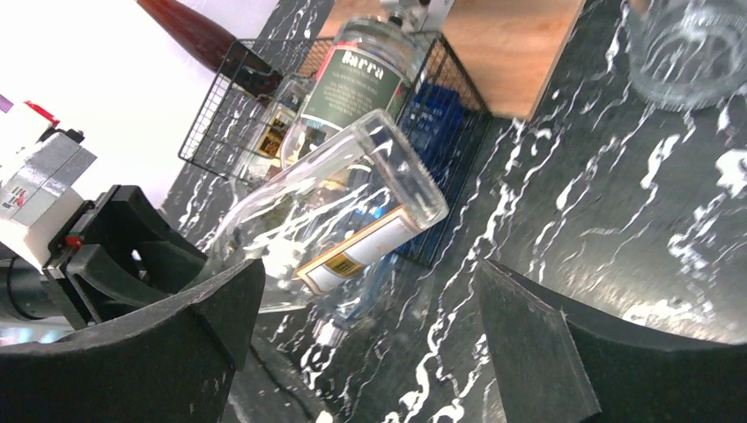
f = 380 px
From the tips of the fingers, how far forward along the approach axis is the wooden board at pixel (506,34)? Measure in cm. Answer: 38.5 cm
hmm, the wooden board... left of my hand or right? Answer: right
